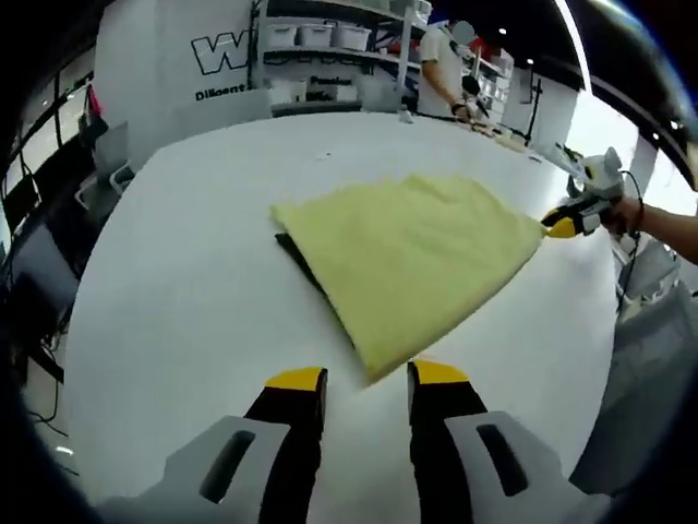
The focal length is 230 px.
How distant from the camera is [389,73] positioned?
7.617 feet

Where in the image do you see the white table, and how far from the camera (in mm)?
[196,295], 170 mm

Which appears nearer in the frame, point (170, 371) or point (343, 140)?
point (170, 371)

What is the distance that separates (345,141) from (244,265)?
17.45 inches

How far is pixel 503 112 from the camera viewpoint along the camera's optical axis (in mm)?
3188

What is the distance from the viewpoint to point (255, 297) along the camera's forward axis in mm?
178

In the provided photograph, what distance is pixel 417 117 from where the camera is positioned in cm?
110.8

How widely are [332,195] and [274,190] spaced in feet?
0.29

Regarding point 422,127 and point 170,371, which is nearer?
point 170,371

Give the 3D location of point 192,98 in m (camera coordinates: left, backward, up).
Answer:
(1.583, -1.400, 1.587)

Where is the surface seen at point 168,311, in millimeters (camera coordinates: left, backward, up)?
(165, -153, -45)

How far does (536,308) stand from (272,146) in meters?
0.57

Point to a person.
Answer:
(441, 66)

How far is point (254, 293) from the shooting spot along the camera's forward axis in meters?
0.18

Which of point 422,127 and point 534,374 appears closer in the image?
point 534,374

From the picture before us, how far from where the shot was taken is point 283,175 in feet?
1.14

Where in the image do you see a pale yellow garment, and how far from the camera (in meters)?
(408, 257), 0.220 meters

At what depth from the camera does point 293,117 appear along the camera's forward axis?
78.7 cm

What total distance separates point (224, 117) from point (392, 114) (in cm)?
84.3

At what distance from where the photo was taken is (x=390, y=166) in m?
0.41
